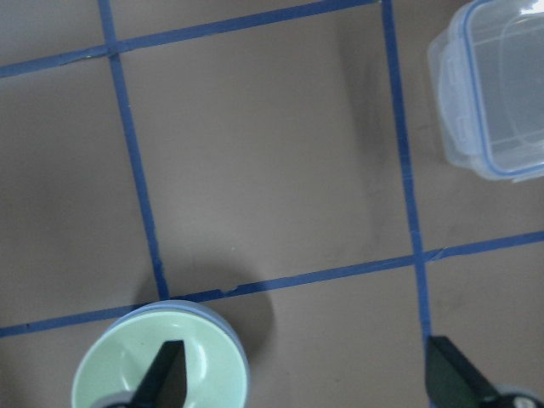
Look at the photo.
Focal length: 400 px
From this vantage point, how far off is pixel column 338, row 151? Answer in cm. 36.2
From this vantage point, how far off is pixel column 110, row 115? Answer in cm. 35.8
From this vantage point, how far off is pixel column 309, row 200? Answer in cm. 36.8
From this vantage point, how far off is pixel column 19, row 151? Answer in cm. 36.3
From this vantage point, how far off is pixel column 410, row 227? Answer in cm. 37.1
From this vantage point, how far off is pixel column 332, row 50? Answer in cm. 35.0
